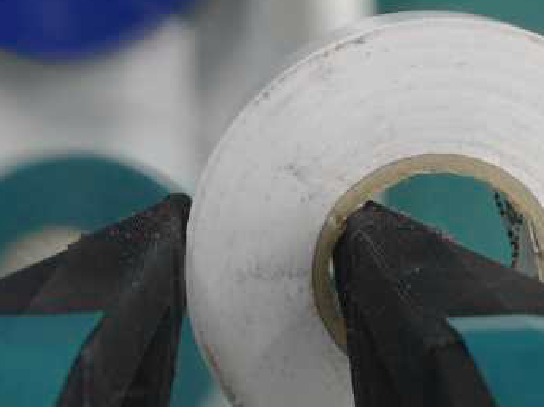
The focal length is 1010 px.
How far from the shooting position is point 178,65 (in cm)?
24.0

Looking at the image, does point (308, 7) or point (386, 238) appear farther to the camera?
point (308, 7)

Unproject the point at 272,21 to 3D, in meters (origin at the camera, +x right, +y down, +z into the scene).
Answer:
(0.000, -0.042, 0.235)

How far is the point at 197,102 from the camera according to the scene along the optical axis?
0.241 m

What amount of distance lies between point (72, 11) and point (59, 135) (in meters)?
0.033

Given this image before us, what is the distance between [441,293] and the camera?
103 millimetres

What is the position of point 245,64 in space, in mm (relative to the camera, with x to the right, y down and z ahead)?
(-6, -33, 239)

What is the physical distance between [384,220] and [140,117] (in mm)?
121

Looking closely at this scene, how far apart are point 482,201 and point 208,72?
0.070m

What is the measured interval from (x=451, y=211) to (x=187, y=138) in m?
0.064

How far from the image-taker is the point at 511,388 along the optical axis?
85 millimetres

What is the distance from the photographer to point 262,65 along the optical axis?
23.8 cm

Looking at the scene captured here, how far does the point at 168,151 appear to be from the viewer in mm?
241

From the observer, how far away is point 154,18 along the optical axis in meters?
0.221

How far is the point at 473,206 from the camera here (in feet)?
0.788

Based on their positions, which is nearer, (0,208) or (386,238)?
(386,238)
